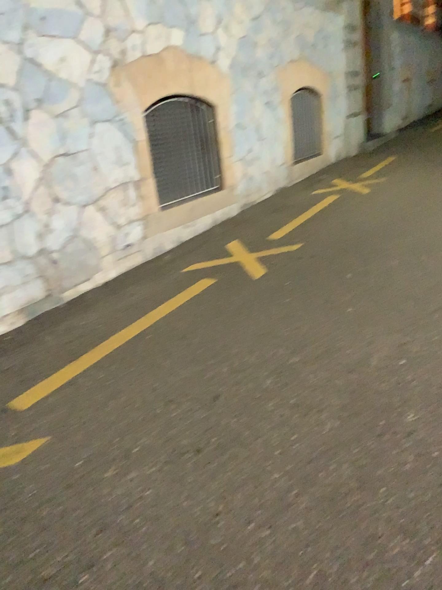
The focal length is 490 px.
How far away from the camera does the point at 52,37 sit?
12.3 feet

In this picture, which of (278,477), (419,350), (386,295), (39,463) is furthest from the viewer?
(386,295)

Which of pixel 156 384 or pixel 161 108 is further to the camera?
pixel 161 108

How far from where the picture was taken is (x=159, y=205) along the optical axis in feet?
15.9

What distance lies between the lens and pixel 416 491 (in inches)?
70.2

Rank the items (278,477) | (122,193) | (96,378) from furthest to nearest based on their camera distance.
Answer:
(122,193) > (96,378) > (278,477)

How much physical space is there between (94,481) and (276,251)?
305 cm

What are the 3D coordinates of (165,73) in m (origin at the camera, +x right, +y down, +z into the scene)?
(-0.52, -2.08, 4.72)

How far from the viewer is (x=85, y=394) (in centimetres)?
269

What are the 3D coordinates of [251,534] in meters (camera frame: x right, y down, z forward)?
(0.11, 0.86, 1.71)

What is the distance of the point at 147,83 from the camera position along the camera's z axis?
15.0ft

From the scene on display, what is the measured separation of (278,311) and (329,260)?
42.4 inches

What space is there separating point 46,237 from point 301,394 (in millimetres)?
2442

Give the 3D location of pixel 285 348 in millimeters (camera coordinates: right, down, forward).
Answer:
(391, 355, 2914)

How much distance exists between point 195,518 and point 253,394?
0.81m

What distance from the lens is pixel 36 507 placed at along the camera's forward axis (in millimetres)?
1959

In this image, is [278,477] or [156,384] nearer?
[278,477]

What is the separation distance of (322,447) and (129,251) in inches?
118

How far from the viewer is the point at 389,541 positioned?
5.28ft

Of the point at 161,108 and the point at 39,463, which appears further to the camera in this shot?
the point at 161,108

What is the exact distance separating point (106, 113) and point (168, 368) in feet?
8.43

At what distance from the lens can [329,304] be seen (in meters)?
3.42

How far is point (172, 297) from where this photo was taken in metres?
3.89
